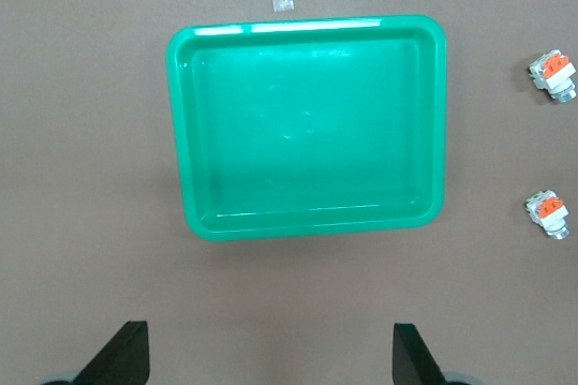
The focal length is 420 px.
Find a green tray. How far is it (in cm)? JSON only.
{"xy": [182, 128], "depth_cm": 49.5}
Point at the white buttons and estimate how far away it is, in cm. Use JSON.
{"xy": [547, 212], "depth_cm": 54.8}
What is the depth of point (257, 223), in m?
0.541
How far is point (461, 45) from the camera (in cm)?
52.0
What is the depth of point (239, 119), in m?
0.526
